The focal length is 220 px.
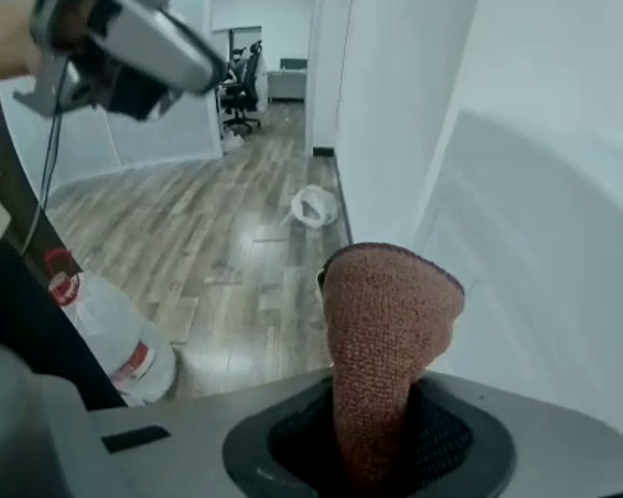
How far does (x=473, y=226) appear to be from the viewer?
13.7 centimetres

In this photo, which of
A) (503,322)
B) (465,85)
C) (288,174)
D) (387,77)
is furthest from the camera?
(288,174)

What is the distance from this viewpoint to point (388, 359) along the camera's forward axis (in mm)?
67

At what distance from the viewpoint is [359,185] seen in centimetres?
98.2

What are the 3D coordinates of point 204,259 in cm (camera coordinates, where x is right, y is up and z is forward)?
(-57.5, -5.1, 120.2)

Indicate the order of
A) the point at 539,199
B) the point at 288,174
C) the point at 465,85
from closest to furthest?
1. the point at 539,199
2. the point at 465,85
3. the point at 288,174

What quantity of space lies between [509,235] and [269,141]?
2.85 metres

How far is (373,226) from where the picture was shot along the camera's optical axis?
0.75 metres

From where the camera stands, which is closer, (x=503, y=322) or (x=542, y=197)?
(x=542, y=197)

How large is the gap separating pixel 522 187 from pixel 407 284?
0.318 feet

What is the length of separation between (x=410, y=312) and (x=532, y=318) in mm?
82

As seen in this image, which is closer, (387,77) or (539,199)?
(539,199)

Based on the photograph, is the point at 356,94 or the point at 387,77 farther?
the point at 356,94

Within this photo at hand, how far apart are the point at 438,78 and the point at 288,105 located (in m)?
5.20

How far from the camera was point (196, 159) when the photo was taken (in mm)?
2246

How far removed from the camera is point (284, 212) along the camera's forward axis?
1.50 meters

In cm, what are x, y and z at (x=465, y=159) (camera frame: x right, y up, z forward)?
(12.0, 7.6, 14.5)

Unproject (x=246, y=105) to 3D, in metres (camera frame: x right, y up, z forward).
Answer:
(-0.983, 1.960, 2.865)

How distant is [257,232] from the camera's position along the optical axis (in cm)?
135.0

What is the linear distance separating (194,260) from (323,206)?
820 mm

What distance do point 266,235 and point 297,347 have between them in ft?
2.29

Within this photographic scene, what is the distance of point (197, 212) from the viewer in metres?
1.52

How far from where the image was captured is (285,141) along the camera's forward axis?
2.56 meters
